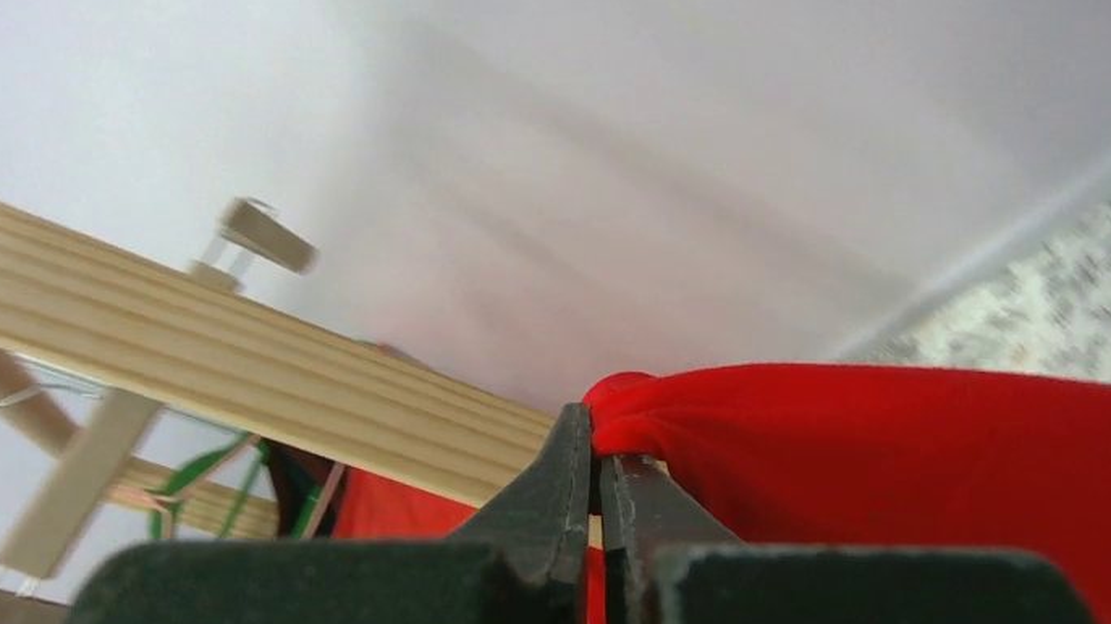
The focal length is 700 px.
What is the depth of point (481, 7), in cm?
42.9
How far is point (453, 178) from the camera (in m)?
0.54
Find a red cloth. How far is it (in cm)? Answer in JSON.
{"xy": [1084, 472], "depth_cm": 18.0}
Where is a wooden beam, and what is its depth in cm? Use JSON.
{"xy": [23, 286], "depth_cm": 24.6}
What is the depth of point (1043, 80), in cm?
42.2
